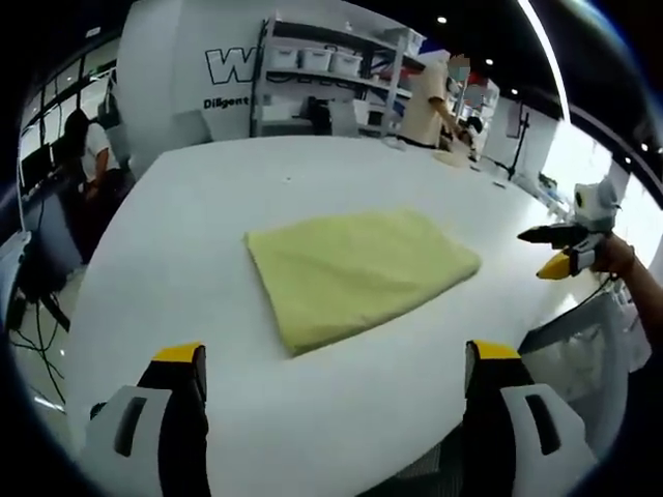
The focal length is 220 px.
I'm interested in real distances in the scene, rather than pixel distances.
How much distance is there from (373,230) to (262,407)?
1.055ft

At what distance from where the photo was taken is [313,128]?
6.740 feet

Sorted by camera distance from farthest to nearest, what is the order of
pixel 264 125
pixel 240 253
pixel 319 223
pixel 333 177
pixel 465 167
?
pixel 264 125
pixel 465 167
pixel 333 177
pixel 319 223
pixel 240 253

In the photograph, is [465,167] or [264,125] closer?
[465,167]

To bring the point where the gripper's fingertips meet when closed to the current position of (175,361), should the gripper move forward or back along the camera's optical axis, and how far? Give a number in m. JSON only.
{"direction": "back", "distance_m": 0.057}

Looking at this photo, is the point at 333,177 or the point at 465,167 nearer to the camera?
the point at 333,177

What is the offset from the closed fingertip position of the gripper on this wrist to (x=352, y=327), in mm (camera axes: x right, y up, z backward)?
(20, -37, -107)

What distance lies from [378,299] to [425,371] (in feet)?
0.351

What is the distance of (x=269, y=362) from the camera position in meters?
0.189

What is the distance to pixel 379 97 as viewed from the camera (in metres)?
2.646

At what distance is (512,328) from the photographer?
9.75 inches

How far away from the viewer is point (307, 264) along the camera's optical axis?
29.6 centimetres

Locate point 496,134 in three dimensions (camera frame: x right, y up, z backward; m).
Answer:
(3.689, 2.643, -3.571)

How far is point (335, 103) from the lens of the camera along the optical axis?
1669mm

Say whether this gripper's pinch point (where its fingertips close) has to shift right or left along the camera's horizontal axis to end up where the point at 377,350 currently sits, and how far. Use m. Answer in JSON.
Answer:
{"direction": "right", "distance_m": 0.046}

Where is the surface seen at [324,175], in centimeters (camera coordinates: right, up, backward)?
(-3.4, 20.1, -58.5)

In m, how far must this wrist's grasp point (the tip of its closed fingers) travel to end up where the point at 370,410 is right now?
0.113

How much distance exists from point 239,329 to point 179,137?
1.854 m

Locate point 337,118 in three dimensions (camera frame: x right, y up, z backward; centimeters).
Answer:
(0.1, 116.3, -173.0)

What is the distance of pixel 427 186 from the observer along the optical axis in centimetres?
66.2

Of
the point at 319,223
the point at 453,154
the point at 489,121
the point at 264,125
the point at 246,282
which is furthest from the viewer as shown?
the point at 489,121

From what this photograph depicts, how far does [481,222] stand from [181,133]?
6.596 ft

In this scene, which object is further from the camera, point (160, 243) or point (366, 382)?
point (160, 243)

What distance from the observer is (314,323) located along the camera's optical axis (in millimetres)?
229

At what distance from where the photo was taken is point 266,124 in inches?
69.79

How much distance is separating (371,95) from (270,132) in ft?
5.542

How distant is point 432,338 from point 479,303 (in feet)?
0.396
